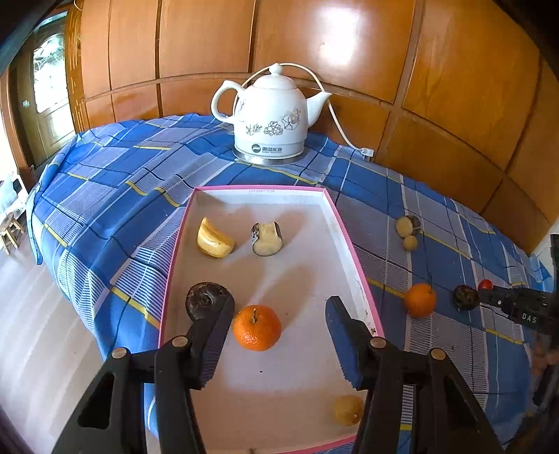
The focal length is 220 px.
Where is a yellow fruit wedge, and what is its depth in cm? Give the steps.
Position in the image: (214, 243)
Edges: (198, 229), (228, 254)
Size in the image = sqrt((228 - 198)^2 + (254 - 229)^2) = 39 px
Real size: about 4.2 cm
Depth = focal length * real size / size in the image = 220 * 4.2 / 39 = 23.7 cm
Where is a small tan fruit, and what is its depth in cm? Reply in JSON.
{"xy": [348, 407], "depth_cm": 12.5}
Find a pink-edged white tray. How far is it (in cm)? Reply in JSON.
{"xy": [266, 402], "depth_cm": 14.2}
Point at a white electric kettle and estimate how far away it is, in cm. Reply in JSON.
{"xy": [272, 117], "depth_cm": 32.8}
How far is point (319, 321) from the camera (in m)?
0.198
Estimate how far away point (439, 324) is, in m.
0.204
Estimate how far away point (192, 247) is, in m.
0.237
